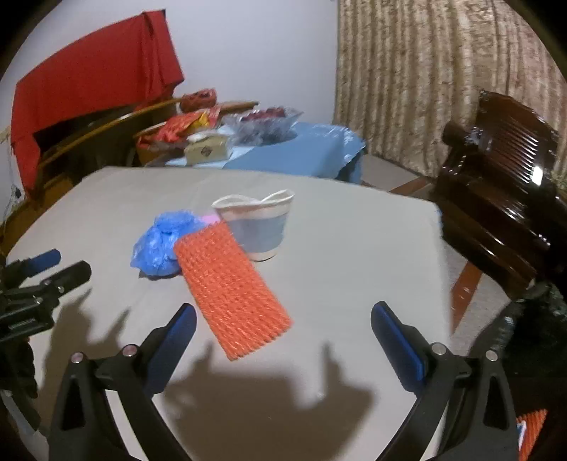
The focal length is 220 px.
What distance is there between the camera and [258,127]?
58.2 cm

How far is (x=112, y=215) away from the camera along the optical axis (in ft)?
1.223

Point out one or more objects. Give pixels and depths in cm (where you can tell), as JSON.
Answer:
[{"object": "carved dark wooden armchair", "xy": [503, 199]}, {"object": "blue-covered side table", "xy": [305, 149], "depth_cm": 57.3}, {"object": "pale blue band", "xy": [259, 227]}, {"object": "knobbly woven texture", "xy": [230, 291], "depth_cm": 19.0}]

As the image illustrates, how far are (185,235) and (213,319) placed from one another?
0.091 m

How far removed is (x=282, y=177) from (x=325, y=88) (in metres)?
2.167

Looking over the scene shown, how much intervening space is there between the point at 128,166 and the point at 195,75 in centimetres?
84.3

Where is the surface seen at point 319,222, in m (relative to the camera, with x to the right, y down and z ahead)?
(0.051, -0.028, 0.309)

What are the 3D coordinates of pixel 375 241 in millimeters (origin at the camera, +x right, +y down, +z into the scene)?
(123, -1, 275)

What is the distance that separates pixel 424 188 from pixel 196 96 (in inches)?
69.63

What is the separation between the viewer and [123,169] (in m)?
0.626

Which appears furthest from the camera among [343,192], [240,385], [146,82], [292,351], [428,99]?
[428,99]

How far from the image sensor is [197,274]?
19.5 cm

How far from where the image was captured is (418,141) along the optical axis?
153.9cm

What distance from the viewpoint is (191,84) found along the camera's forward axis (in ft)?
3.990

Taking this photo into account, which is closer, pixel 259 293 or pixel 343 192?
pixel 259 293

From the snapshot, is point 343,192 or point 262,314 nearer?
point 262,314

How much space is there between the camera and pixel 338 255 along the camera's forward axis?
260mm

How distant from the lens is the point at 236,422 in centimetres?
12.4
